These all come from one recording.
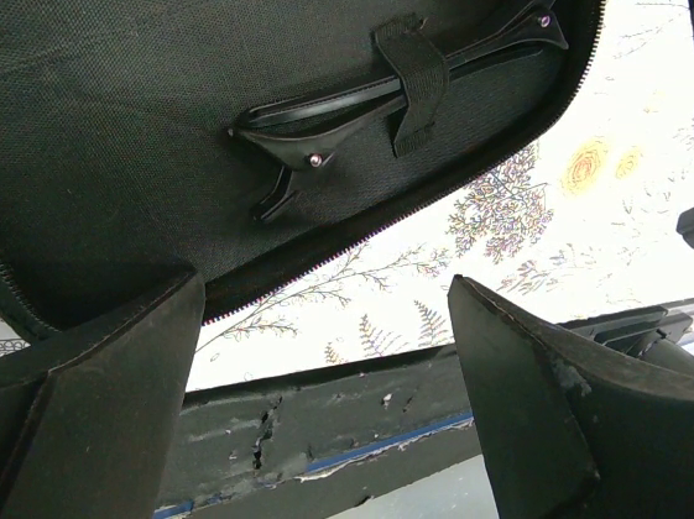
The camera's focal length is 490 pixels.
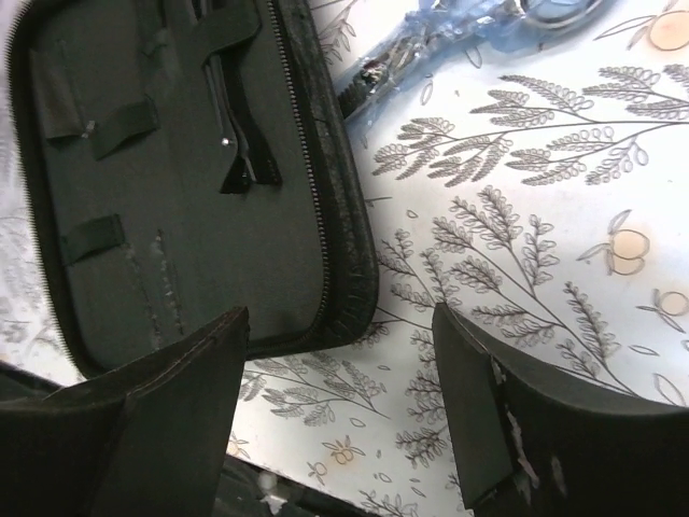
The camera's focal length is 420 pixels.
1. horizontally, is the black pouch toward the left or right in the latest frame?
left
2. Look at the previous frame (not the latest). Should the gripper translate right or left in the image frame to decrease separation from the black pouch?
left
